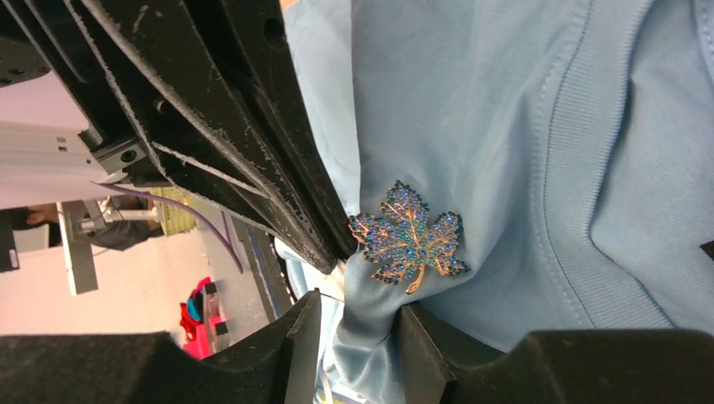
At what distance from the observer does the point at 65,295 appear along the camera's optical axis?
8.304 feet

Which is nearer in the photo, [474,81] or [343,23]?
[474,81]

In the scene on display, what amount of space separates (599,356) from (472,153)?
0.104 m

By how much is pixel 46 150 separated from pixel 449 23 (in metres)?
0.447

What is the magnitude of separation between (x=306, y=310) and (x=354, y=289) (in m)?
0.021

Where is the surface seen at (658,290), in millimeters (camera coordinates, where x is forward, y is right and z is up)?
(94, 77, -22)

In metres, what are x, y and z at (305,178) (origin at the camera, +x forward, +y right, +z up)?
(0.119, -0.019, 0.009)

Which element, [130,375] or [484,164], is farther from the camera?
[484,164]

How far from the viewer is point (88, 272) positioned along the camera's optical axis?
50.00 inches

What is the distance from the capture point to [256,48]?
0.346ft

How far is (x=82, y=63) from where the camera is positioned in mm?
110

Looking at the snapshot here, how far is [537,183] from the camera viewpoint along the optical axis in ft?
0.400

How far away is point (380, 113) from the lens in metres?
0.149

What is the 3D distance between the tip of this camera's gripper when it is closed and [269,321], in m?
0.370

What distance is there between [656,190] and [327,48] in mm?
197

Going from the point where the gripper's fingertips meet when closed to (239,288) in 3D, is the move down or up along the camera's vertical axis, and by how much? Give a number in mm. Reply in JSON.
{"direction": "down", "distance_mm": 104}

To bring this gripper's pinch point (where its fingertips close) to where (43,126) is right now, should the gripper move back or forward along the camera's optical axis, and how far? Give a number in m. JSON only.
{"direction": "forward", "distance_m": 0.231}

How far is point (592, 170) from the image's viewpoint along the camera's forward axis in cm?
10.8

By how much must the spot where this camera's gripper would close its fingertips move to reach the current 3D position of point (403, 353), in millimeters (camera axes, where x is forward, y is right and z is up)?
(-26, 15, -12)

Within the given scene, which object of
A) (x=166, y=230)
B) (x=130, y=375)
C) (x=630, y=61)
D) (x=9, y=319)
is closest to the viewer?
(x=130, y=375)

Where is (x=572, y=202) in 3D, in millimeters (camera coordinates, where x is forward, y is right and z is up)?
(114, 65, 1)

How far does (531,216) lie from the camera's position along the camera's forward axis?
0.413 ft

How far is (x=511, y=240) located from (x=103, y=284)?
10.640 feet

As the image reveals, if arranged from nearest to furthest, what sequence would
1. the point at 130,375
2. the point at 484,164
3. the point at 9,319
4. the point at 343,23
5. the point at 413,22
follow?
the point at 130,375 → the point at 484,164 → the point at 413,22 → the point at 343,23 → the point at 9,319

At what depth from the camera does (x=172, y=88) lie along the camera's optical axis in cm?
9.4

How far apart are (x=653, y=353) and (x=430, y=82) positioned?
4.96 inches

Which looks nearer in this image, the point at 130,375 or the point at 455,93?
the point at 130,375
